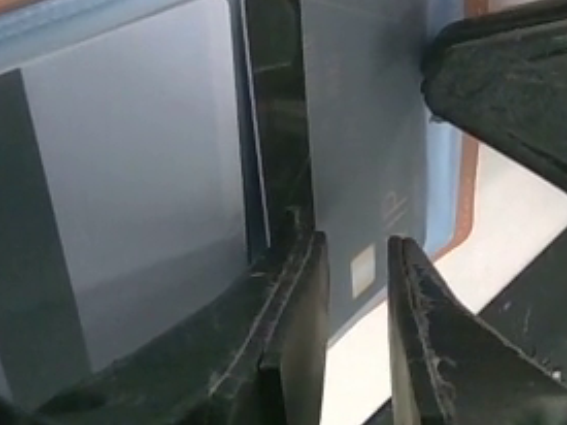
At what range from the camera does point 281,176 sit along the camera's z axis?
15.5 cm

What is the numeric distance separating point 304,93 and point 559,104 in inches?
1.89

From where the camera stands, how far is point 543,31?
0.142 metres

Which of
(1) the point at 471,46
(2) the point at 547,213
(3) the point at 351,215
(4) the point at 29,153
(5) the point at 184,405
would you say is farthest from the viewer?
(2) the point at 547,213

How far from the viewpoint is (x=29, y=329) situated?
0.126m

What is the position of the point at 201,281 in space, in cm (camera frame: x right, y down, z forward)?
(-1.5, 1.2, 15.0)

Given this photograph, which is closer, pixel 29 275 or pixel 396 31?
pixel 29 275

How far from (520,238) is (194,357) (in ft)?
0.651

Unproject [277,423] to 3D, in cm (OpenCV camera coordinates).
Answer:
(-0.1, 2.4, 9.6)

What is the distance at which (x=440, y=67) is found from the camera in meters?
0.152

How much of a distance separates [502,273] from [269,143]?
0.477 feet

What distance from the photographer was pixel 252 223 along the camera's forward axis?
15.5 cm

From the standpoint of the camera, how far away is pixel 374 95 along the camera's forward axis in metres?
0.166

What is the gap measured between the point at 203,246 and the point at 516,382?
78mm

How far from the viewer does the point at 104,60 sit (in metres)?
0.115

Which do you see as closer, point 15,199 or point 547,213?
point 15,199

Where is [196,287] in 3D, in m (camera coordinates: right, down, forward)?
(-0.015, 0.013, 0.151)

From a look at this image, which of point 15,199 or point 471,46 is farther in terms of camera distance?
point 471,46

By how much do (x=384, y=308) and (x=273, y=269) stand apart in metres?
0.102

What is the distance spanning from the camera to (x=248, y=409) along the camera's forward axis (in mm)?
79

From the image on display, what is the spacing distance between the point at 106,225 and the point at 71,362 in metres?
0.024

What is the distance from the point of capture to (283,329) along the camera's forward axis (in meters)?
0.098

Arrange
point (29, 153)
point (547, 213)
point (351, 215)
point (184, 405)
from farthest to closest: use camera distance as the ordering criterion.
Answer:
point (547, 213) > point (351, 215) > point (29, 153) > point (184, 405)
